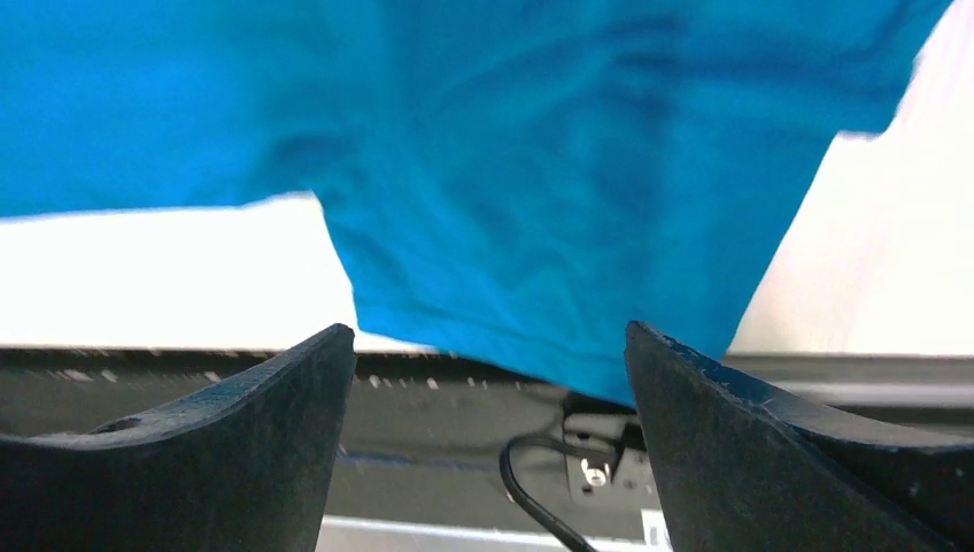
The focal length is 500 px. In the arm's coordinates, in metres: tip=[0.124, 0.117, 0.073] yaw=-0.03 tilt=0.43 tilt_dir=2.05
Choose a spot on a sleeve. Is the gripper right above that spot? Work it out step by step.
Sleeve: pixel (540, 230)
Spot straight below the gripper: (523, 246)
Error right in the picture ≈ 0.007 m
Error up in the picture ≈ 0.007 m
Picture right, in the arm's axes = (cos(yaw), sin(yaw)) = (cos(-0.03), sin(-0.03)) = (1.000, -0.030)
Picture up, in the arm's axes = (-sin(yaw), cos(yaw)) = (0.030, 1.000)
Move = error right * picture right + error up * picture up = 0.007 * (1.000, -0.030) + 0.007 * (0.030, 1.000) = (0.007, 0.007) m
Target = tip + move = (0.124, 0.117) + (0.007, 0.007) = (0.131, 0.124) m
Length of the move = sqrt(0.007^2 + 0.007^2) = 0.010 m
Lined up (within 0.02 m)? 0.010 < 0.02, so yes
